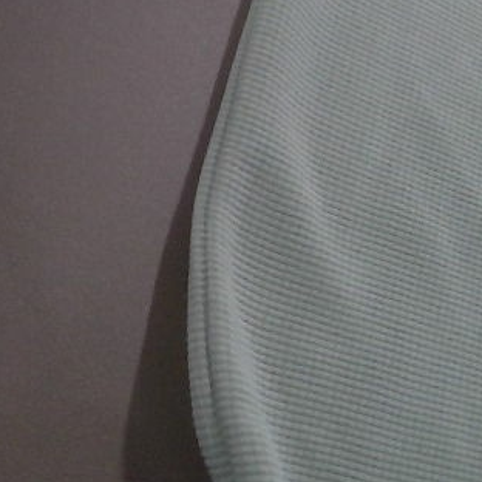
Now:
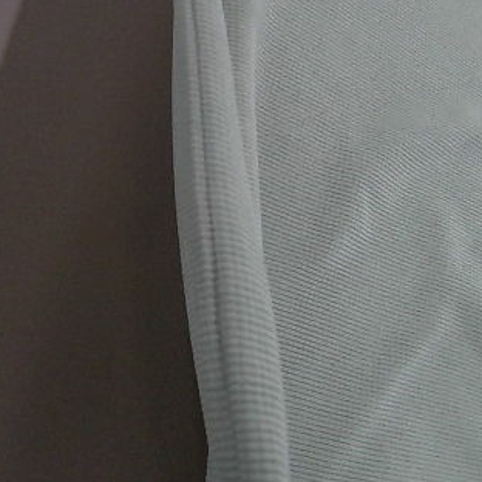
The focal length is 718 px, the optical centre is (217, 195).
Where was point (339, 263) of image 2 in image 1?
out of view
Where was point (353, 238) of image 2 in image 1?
out of view
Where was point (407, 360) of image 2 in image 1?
out of view
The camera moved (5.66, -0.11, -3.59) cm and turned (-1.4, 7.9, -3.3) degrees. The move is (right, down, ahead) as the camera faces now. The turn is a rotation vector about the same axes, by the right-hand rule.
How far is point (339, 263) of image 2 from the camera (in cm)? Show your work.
Match in image 1: out of view, so can't triangulate
Estimated depth ≈ 28.5 cm
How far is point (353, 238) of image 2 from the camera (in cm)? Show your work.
Match in image 1: out of view, so can't triangulate
Estimated depth ≈ 29.1 cm
